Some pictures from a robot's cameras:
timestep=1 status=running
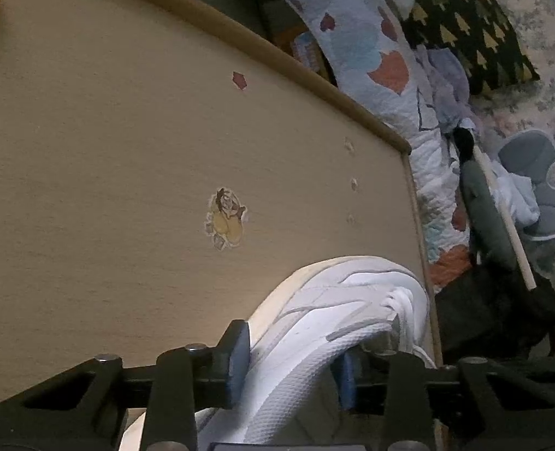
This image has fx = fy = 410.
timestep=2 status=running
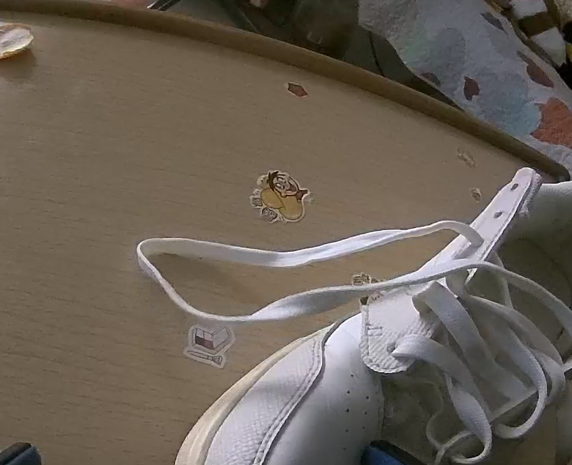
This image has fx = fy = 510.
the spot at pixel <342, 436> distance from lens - 131 mm
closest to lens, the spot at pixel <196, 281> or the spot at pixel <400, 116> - the spot at pixel <196, 281>
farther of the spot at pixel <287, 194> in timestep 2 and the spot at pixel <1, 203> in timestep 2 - the spot at pixel <287, 194> in timestep 2
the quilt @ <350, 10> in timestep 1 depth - 817 mm
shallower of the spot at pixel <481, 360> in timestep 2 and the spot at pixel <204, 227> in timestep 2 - the spot at pixel <481, 360> in timestep 2
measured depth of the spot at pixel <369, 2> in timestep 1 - 808 mm
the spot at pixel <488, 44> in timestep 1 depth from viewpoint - 1017 mm
